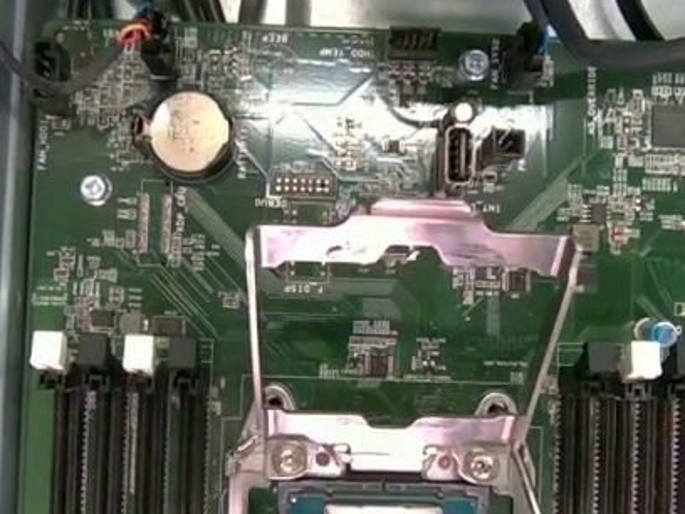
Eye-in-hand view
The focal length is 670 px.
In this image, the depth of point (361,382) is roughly 6.5 inches.
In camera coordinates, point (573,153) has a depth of 6.8 inches.
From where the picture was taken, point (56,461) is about 6.2 inches away.
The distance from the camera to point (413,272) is 6.6 inches.
